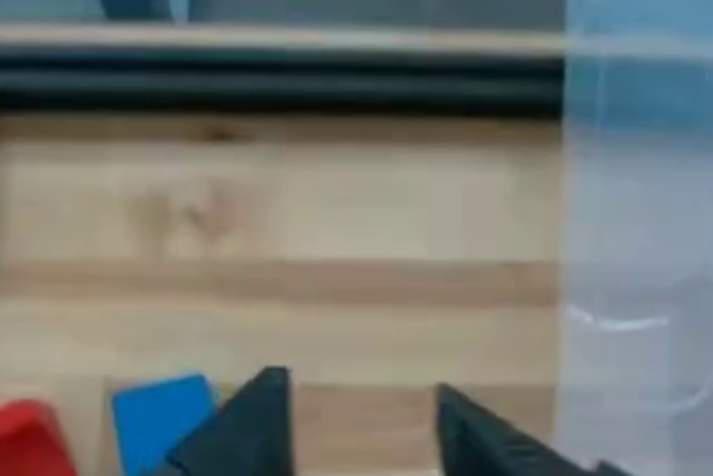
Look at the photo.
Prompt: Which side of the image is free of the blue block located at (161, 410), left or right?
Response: Right

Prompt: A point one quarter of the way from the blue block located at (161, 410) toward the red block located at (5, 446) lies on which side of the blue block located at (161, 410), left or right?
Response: Left

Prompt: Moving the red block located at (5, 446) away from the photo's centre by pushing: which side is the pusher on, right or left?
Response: Right

